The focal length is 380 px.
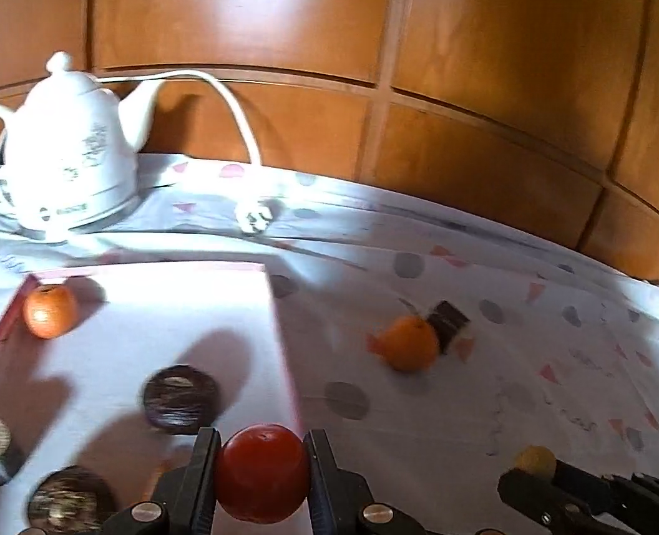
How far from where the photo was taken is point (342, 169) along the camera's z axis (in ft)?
1.65

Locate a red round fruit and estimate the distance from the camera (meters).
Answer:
(263, 474), 0.090 meters

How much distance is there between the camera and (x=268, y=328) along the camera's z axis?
262 millimetres

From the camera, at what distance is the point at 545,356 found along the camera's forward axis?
333 millimetres

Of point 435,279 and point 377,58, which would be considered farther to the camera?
point 377,58

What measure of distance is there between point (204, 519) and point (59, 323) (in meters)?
0.20

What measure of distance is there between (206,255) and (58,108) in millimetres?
216

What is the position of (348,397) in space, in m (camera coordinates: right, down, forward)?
(0.013, 0.080, 0.231)

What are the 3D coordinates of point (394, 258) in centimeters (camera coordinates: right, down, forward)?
(6.3, -1.0, 37.4)

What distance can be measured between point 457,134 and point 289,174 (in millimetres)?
230

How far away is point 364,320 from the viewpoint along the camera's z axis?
0.30 meters

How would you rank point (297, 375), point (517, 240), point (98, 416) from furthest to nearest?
point (517, 240) > point (297, 375) > point (98, 416)

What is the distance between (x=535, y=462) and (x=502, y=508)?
2.05 inches

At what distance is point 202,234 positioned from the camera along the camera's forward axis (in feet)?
1.09

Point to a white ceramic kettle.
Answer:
[69, 148]

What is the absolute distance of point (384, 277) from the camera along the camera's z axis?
0.36 m

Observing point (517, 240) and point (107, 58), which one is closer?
point (107, 58)

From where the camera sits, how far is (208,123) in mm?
458

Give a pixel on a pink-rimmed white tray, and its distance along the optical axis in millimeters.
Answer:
(162, 290), 265 millimeters

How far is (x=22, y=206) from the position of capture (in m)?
0.31
